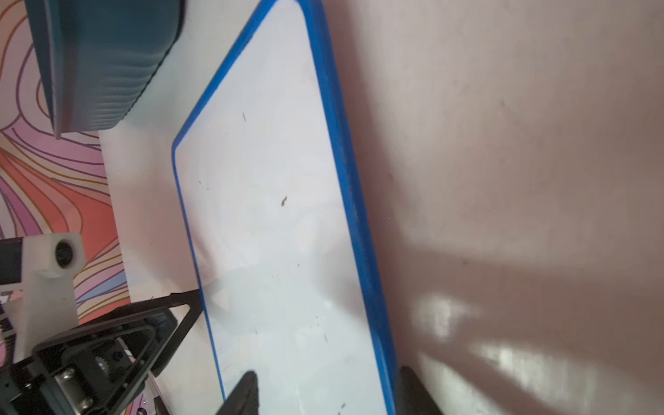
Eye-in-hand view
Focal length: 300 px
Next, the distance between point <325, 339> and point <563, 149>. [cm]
Roughly 11 centimeters in a straight line.
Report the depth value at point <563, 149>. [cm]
7 centimeters or so.
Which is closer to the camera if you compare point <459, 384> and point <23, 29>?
That would be point <459, 384>.
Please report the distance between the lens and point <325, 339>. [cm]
Its depth is about 14 centimeters.
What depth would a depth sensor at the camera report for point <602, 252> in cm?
Roughly 7 centimeters.
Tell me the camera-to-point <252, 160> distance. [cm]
It's 15 centimeters away.
